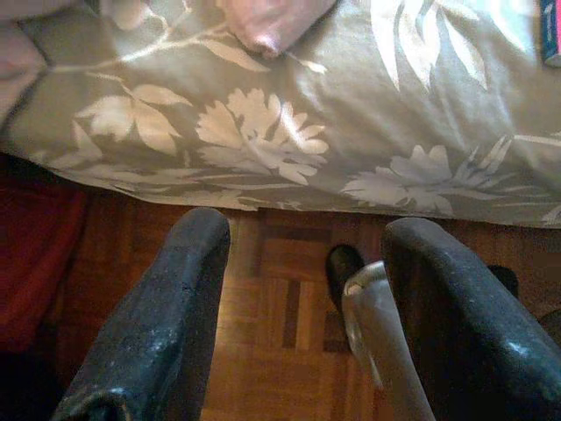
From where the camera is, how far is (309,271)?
66.9 cm

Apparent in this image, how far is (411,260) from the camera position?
8.5cm

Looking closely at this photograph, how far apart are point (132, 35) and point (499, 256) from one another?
0.68m

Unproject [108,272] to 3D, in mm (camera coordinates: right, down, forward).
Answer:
(-334, 122, 682)

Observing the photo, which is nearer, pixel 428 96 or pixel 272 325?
pixel 428 96

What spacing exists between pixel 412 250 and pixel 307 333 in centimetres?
61.9

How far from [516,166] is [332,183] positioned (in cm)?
15.1

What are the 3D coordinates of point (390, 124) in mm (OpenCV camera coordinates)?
(80, -63, 265)

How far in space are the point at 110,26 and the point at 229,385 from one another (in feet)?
2.03

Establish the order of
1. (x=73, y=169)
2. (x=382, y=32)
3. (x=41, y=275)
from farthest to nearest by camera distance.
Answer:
(x=41, y=275)
(x=73, y=169)
(x=382, y=32)

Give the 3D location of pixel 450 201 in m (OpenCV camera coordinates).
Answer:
(0.182, -0.008, 0.385)

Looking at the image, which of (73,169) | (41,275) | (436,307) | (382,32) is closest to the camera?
(436,307)

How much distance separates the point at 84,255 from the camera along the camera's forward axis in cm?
68.5

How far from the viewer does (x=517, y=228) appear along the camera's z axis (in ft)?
2.16

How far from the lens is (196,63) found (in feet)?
0.82

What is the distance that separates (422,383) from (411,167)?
0.793 feet

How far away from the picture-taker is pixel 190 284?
64mm

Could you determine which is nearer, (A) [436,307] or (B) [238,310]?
(A) [436,307]

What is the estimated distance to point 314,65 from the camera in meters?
0.25

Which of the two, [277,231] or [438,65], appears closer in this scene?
[438,65]

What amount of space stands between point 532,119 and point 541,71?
3.3 cm

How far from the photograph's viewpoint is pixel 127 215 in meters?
0.69

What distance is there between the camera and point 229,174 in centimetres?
33.7
